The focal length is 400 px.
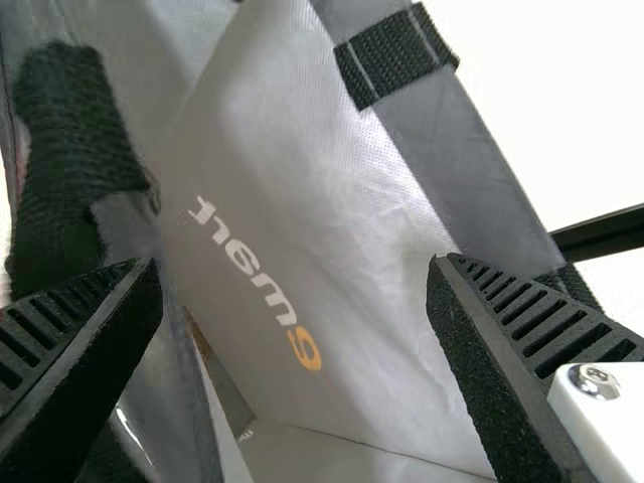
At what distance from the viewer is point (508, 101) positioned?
469mm

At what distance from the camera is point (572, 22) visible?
0.401 meters

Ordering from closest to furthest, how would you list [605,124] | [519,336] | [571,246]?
[519,336], [605,124], [571,246]

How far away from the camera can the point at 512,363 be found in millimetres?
72

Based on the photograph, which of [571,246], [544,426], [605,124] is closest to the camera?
[544,426]

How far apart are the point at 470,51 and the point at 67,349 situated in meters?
0.539

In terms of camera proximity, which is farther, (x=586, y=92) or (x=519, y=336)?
(x=586, y=92)

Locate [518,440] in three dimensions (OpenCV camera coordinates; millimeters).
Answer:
(32, 33, 64)

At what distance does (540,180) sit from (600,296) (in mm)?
150

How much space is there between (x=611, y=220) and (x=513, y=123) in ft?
0.503

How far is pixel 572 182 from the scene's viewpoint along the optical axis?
440mm

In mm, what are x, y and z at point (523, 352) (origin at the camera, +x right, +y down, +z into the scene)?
(39, 21, 75)

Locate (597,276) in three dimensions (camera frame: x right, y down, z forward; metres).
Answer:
(0.314, 0.040, 0.447)

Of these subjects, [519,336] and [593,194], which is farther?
[593,194]

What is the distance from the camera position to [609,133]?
401 millimetres

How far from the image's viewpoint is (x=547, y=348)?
0.074 m

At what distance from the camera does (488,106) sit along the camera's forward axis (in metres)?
0.489

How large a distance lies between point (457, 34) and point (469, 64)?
0.135 feet

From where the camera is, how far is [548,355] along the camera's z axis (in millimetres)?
73

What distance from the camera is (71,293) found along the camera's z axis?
0.091m

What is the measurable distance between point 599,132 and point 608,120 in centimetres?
1.4

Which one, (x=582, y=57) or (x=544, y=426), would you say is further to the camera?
(x=582, y=57)
